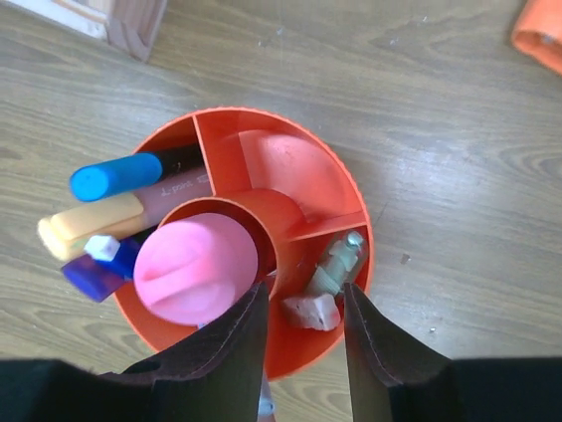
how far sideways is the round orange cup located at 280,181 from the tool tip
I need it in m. 0.021 m left.
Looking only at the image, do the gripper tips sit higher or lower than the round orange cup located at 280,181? Lower.
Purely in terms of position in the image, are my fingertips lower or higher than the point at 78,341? Higher.
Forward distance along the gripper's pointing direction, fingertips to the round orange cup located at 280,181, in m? 0.121 m.
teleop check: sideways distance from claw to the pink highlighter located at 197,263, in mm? 38 mm left.
